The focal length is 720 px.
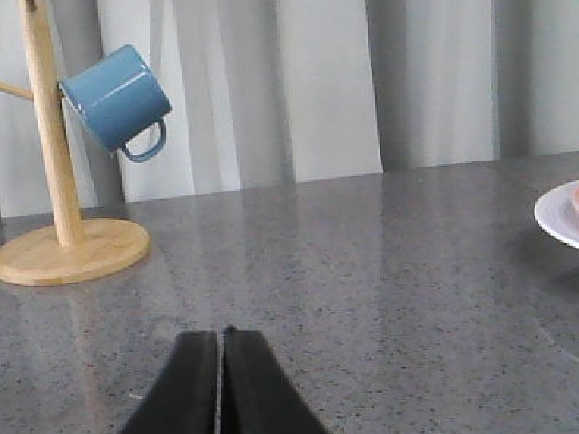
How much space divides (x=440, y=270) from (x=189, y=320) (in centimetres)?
18.2

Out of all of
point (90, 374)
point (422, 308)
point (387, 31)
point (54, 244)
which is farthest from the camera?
point (387, 31)

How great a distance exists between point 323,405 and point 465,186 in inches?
15.28

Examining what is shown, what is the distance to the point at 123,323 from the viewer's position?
0.475 m

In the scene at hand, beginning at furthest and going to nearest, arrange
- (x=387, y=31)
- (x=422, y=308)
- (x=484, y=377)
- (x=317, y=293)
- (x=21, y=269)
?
(x=387, y=31)
(x=21, y=269)
(x=317, y=293)
(x=422, y=308)
(x=484, y=377)

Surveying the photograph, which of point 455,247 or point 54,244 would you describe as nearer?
point 455,247

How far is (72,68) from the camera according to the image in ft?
2.380

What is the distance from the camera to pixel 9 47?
683mm

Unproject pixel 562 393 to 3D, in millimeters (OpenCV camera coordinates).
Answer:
(132, 86, 367)

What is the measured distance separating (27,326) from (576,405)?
1.114 feet

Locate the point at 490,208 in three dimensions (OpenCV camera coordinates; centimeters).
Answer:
(17.2, -0.7, 63.8)

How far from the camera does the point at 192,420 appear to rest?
0.279ft

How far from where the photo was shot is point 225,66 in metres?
0.729

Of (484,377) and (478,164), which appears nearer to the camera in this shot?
(484,377)

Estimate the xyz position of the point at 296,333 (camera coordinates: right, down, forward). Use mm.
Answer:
(4, 72, 445)

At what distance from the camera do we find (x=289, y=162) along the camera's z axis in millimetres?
784

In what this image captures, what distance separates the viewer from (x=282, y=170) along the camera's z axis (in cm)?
78.9

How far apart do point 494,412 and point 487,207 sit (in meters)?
0.314

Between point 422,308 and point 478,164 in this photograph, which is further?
point 478,164

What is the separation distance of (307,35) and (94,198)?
27.8cm

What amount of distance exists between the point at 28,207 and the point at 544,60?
56.6 cm

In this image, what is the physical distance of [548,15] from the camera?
2.521ft

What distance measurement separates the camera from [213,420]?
0.295ft
